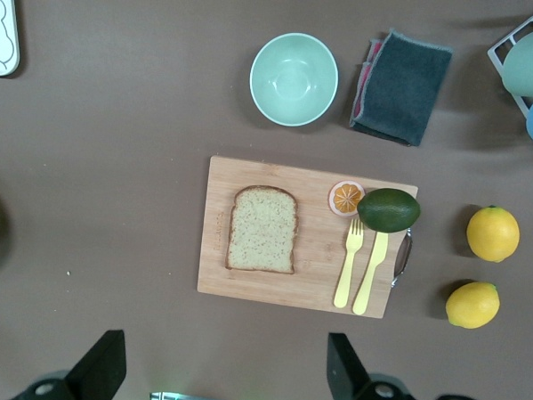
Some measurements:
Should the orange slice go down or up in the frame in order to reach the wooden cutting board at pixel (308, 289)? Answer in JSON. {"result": "down"}
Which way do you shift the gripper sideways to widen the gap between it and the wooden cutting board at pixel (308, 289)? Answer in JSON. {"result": "left"}
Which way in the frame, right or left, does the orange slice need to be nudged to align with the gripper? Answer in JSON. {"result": "left"}
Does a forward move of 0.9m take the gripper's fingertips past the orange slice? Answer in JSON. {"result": true}
